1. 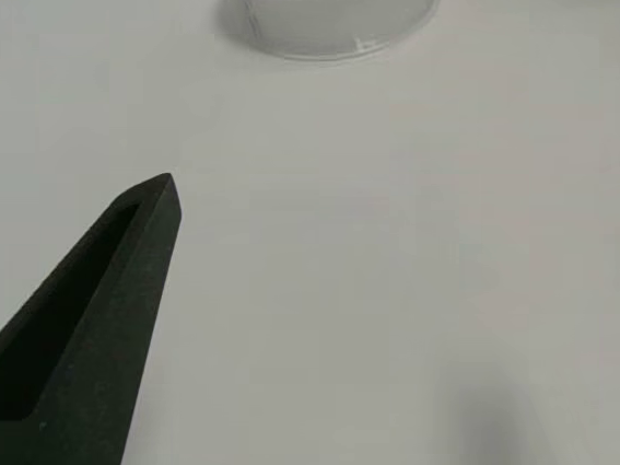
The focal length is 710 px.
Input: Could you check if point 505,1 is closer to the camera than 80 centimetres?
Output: yes
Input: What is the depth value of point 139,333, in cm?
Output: 10.5 centimetres
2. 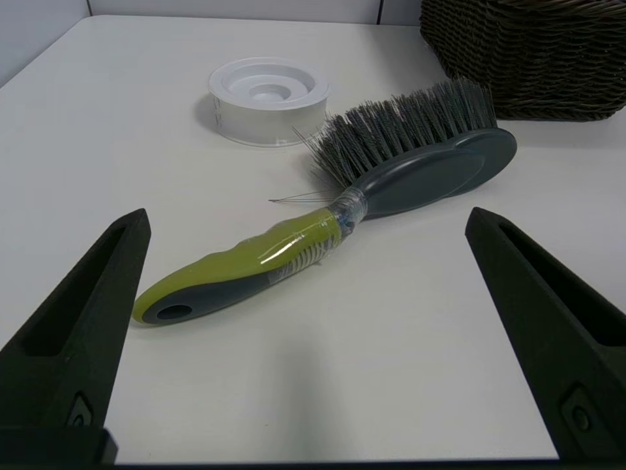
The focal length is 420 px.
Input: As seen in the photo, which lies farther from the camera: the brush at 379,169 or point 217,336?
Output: the brush at 379,169
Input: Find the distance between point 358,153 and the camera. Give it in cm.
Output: 28.0 centimetres
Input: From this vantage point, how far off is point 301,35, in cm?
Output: 55.4 centimetres
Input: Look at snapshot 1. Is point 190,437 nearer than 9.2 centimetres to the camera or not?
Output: no
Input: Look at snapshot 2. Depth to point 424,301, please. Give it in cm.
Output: 23.2 centimetres
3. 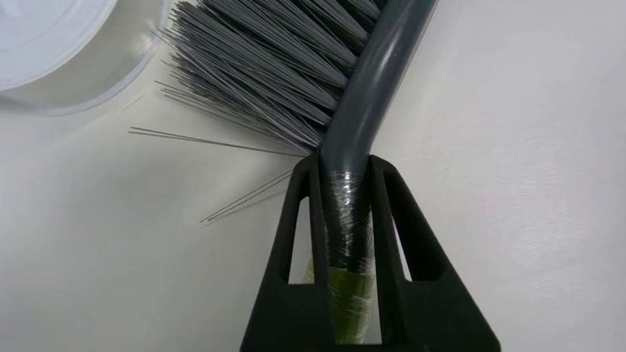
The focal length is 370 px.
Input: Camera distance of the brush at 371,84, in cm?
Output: 12.3 centimetres
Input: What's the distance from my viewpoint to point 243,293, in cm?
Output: 14.7 centimetres
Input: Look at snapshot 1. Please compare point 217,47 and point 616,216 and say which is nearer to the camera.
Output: point 616,216
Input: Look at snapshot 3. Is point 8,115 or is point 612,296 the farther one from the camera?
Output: point 8,115
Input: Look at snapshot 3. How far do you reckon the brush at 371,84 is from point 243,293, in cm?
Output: 9.5 centimetres
